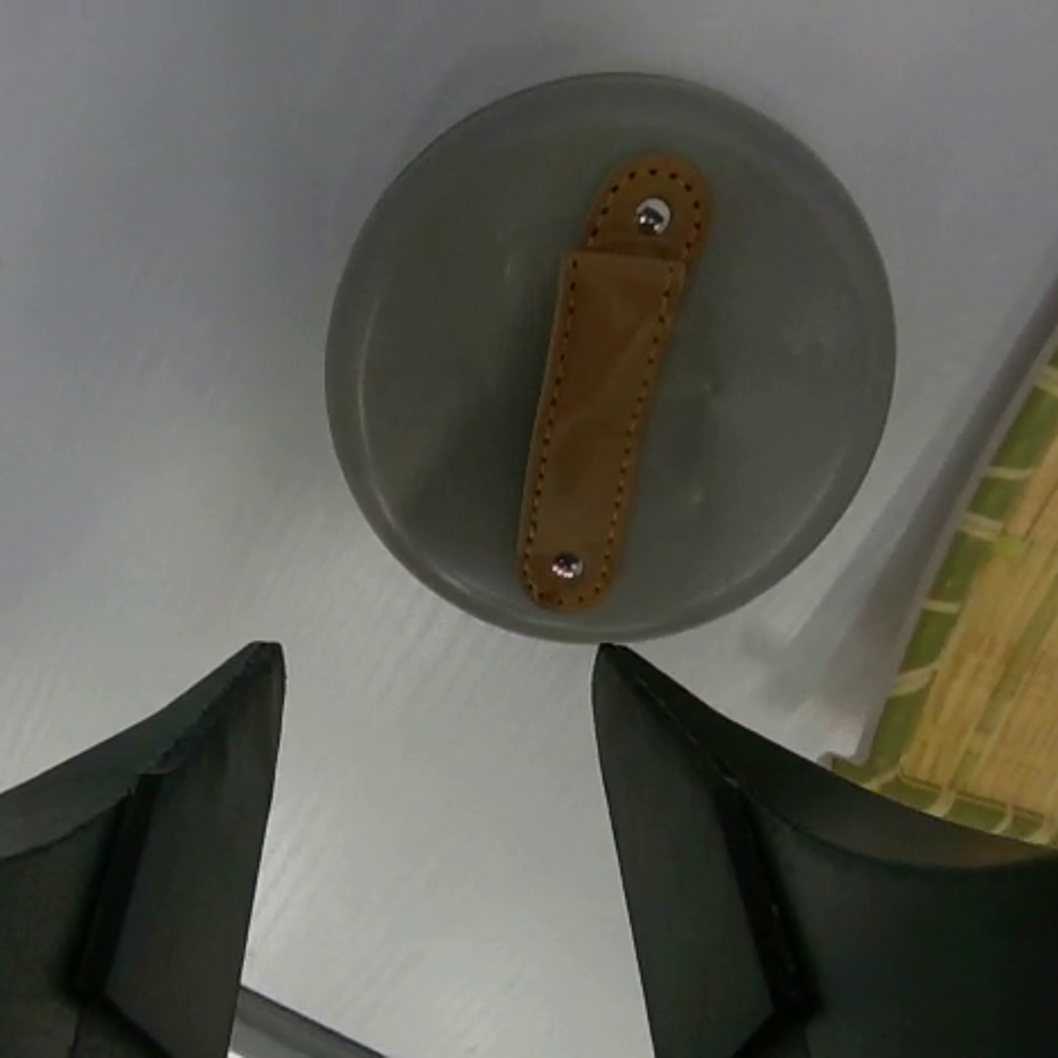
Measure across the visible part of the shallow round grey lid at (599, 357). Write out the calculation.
True size ≈ 10.3 cm
Opposite edges: (328, 357), (892, 357)
Size in pixels = 892 - 328 = 564 px
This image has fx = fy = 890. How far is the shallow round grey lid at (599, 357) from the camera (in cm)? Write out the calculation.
Depth = focal length × true size / size in pixels = 890 × 10.3 / 564 = 16.3 cm
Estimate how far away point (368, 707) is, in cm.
21.6
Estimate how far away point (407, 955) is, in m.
0.24
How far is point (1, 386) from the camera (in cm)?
19.3
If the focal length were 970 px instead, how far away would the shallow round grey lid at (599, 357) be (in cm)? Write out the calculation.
Depth = focal length × true size / size in pixels = 970 × 10.3 / 564 = 17.7 cm
